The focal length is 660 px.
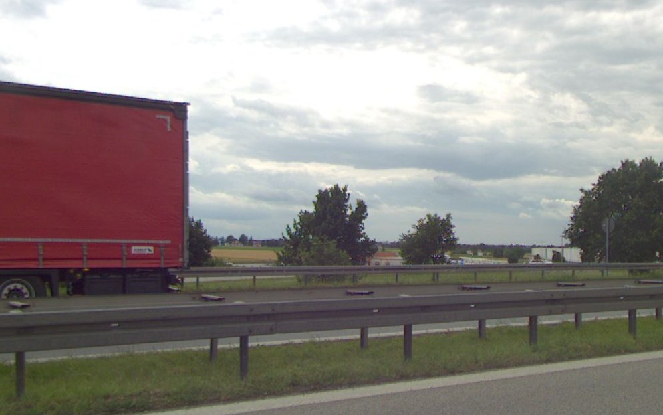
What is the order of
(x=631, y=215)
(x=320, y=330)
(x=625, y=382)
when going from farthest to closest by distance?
(x=631, y=215), (x=320, y=330), (x=625, y=382)

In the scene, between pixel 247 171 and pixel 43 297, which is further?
pixel 247 171

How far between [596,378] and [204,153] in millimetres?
8876

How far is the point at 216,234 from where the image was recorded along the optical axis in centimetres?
1325

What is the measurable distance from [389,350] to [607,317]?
4928 millimetres

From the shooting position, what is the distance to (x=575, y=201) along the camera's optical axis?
5913 cm

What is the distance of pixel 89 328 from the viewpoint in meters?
5.47

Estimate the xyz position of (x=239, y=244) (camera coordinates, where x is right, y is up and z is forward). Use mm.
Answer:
(-1839, -712, 13213)

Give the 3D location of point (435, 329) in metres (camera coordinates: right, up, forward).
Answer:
(1.34, -1.52, 8.43)

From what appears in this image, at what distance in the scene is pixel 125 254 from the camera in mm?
12230

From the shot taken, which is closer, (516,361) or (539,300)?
(516,361)

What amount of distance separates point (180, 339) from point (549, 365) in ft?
14.9

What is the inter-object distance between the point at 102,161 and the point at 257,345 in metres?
5.86

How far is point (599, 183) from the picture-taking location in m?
60.9

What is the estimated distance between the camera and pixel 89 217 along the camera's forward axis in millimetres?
11936

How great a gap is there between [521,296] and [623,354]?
129 centimetres

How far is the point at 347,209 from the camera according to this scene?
56730 mm

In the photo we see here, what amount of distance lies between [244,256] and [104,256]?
105 inches

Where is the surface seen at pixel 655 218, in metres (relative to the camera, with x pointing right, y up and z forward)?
(27.17, -0.92, 54.46)

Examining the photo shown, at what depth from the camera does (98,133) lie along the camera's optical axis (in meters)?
12.1

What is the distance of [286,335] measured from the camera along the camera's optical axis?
8.50 meters

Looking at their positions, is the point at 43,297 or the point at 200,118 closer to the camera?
the point at 43,297

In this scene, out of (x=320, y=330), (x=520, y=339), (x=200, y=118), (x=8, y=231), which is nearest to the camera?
(x=520, y=339)
